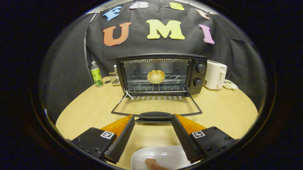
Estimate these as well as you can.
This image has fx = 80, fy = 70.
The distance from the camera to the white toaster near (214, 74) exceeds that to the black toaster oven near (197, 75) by 4.2 centimetres.
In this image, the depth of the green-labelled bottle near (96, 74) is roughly 38.8 centimetres.
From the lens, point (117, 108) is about 26.6 centimetres away.
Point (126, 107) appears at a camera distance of 27.6 centimetres.
